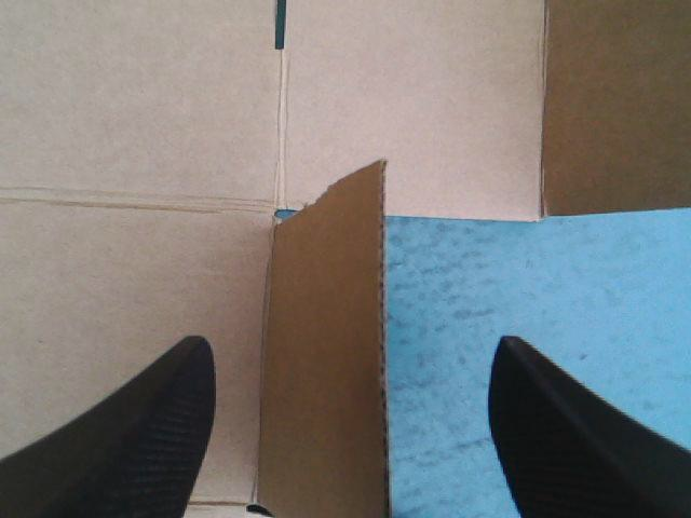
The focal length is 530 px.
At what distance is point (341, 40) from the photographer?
205 millimetres

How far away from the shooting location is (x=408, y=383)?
20.1 cm

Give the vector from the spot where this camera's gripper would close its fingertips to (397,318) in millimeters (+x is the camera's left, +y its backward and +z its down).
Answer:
(-19, -79, 0)

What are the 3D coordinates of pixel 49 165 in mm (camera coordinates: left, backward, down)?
(103, -188, -24)

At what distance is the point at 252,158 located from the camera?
19.8 centimetres

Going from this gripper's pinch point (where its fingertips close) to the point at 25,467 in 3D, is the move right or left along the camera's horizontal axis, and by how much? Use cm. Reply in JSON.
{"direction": "left", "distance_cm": 4.3}

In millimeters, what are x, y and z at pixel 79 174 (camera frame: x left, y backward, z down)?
(93, -189, -21)

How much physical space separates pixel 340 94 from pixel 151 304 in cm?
10.4

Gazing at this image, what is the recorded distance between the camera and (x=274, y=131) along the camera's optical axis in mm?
200

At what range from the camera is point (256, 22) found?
0.201 m

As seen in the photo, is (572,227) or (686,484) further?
(572,227)

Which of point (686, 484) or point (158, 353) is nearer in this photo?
point (686, 484)

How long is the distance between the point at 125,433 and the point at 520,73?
0.632ft

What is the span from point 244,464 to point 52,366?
75 mm

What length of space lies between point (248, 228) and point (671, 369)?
17.6 cm

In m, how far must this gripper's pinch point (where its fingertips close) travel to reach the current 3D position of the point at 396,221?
0.091

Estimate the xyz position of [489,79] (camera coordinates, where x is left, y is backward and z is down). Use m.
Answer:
(-0.057, -0.212, -0.061)

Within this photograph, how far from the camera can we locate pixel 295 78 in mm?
201

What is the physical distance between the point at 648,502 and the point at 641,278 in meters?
0.175

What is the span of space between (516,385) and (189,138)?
0.143 m

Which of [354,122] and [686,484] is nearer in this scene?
[686,484]

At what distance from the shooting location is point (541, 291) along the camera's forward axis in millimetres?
210

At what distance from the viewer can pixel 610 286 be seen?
21.4cm

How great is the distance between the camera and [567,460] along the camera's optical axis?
8.5 centimetres

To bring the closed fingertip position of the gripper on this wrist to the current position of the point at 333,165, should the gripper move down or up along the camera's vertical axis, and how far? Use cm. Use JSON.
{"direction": "up", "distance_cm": 5.8}
